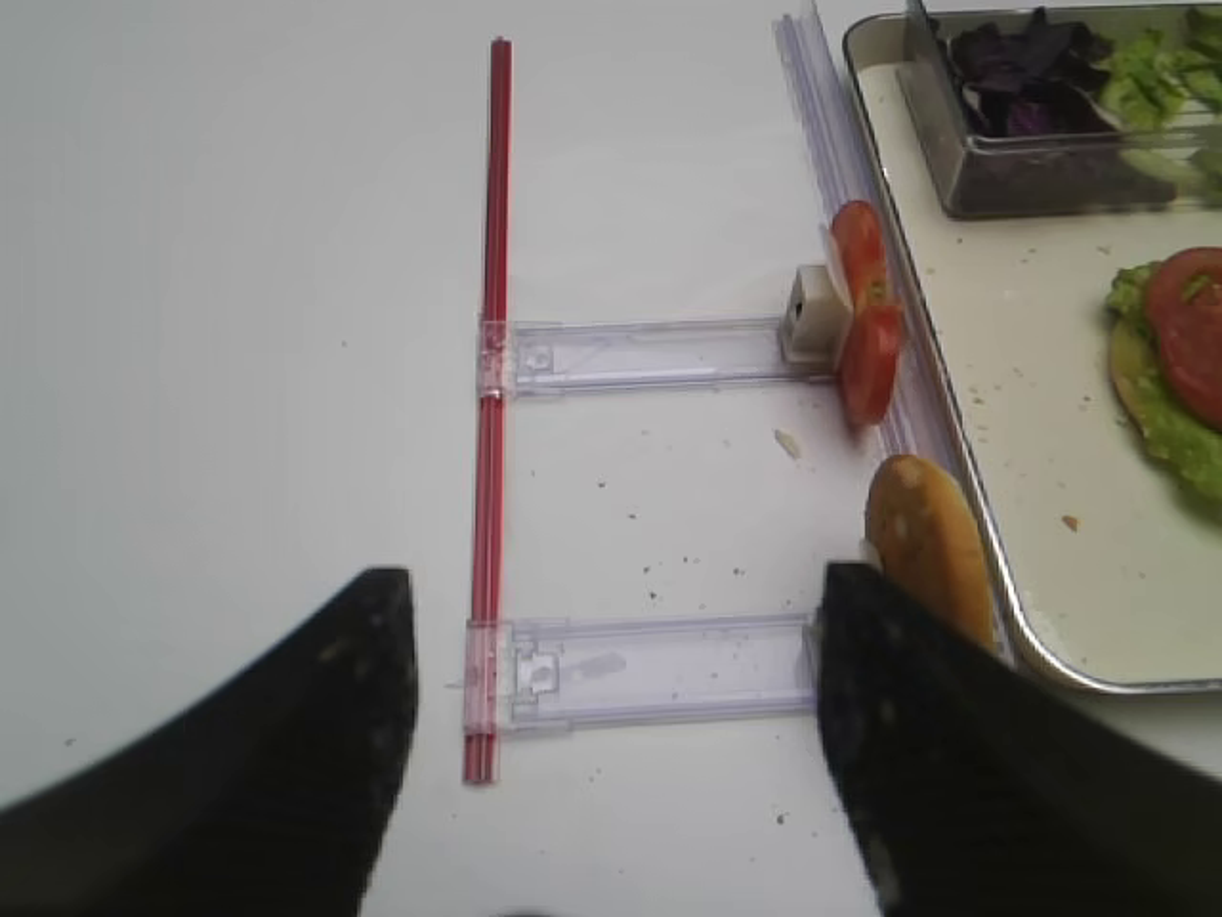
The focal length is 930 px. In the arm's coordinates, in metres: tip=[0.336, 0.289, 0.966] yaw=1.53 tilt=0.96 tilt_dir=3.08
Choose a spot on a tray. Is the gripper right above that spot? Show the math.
Tray: at (1070, 660)
Spot straight below the gripper: (594, 871)
Error right in the picture ≈ 0.167 m
Error up in the picture ≈ 0.066 m
Picture right, in the arm's axes = (cos(yaw), sin(yaw)) = (cos(1.53), sin(1.53)) = (0.041, 0.999)
Picture up, in the arm's axes = (-sin(yaw), cos(yaw)) = (-0.999, 0.041)
Move = error right × picture right + error up × picture up = 0.167 × (0.041, 0.999) + 0.066 × (-0.999, 0.041) = (-0.059, 0.170) m
New position = tip + move = (0.336, 0.289) + (-0.059, 0.170) = (0.277, 0.459) m
Distance to move = √((-0.059)² + 0.170²) = 0.180 m
Lined up (within 0.02 m)? 0.180 ≥ 0.02, so no
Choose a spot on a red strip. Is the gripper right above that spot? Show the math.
Red strip: at (493, 383)
Spot straight below the gripper: (594, 871)
Error right in the picture ≈ -0.044 m
Error up in the picture ≈ 0.190 m
Picture right, in the arm's axes = (cos(yaw), sin(yaw)) = (cos(1.53), sin(1.53)) = (0.041, 0.999)
Picture up, in the arm's axes = (-sin(yaw), cos(yaw)) = (-0.999, 0.041)
Move = error right × picture right + error up × picture up = -0.044 × (0.041, 0.999) + 0.190 × (-0.999, 0.041) = (-0.192, -0.036) m
New position = tip + move = (0.336, 0.289) + (-0.192, -0.036) = (0.144, 0.253) m
Distance to move = √((-0.192)² + (-0.036)²) = 0.195 m
Lined up (within 0.02 m)? 0.195 ≥ 0.02, so no
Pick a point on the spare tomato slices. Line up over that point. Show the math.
Spare tomato slices: at (863, 312)
Spot straight below the gripper: (594, 871)
Error right in the picture ≈ 0.102 m
Error up in the picture ≈ 0.184 m
Picture right, in the arm's axes = (cos(yaw), sin(yaw)) = (cos(1.53), sin(1.53)) = (0.041, 0.999)
Picture up, in the arm's axes = (-sin(yaw), cos(yaw)) = (-0.999, 0.041)
Move = error right × picture right + error up × picture up = 0.102 × (0.041, 0.999) + 0.184 × (-0.999, 0.041) = (-0.180, 0.109) m
New position = tip + move = (0.336, 0.289) + (-0.180, 0.109) = (0.156, 0.398) m
Distance to move = √((-0.180)² + 0.109²) = 0.210 m
Lined up already (within 0.02 m)? 0.210 ≥ 0.02, so no
